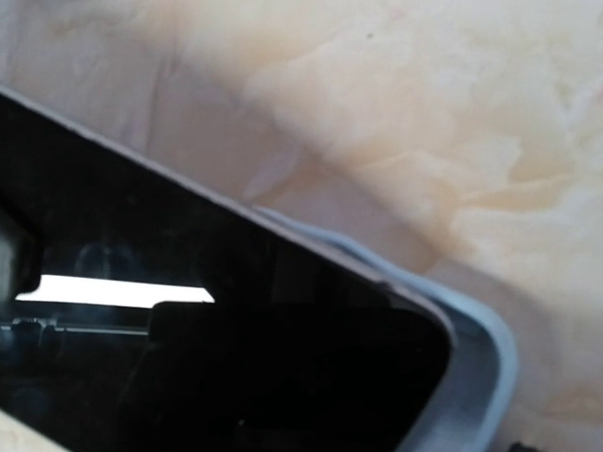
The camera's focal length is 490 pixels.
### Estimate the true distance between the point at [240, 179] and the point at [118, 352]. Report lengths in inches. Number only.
2.3

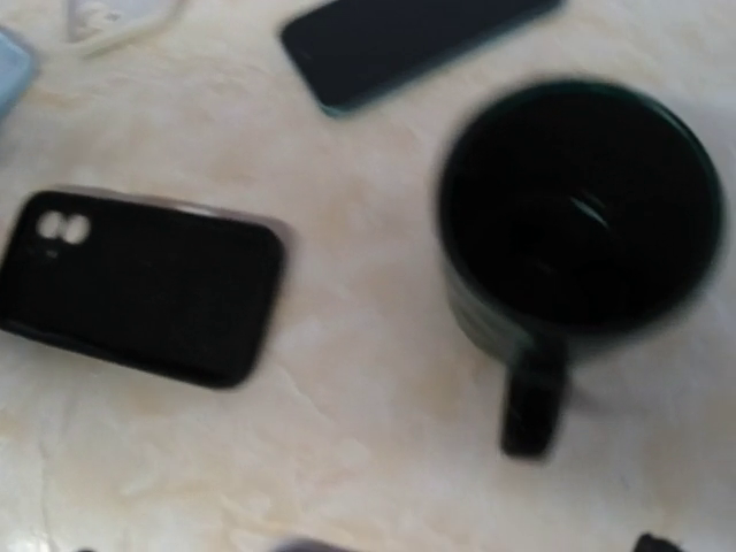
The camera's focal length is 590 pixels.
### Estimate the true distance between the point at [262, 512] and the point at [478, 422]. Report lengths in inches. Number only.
3.8

